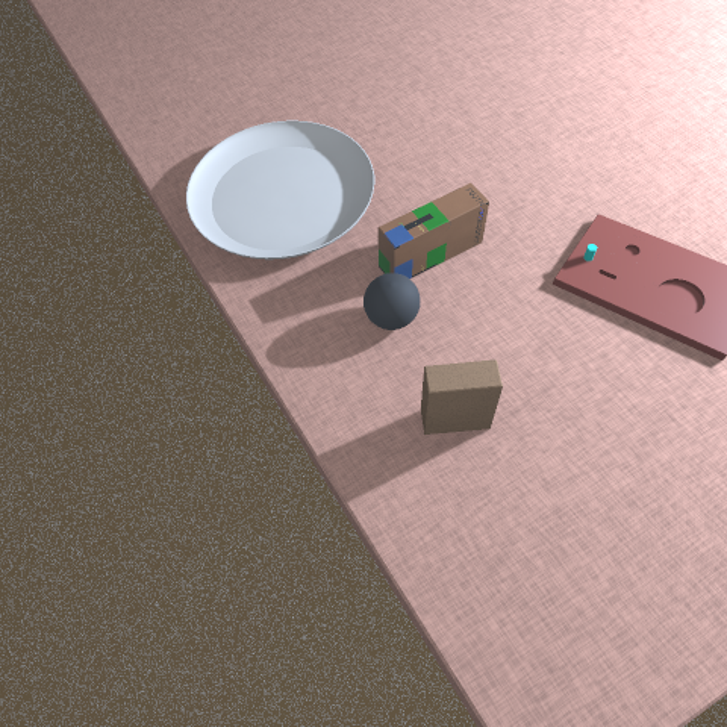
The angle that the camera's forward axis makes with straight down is 31 deg.
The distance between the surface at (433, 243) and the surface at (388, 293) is 71 mm.
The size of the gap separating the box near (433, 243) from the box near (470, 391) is 119 mm.
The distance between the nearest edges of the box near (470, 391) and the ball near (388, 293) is 65 mm.
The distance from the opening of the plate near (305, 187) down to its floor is 14 mm.
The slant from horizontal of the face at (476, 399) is 90 deg.
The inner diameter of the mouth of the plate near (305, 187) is 174 mm.
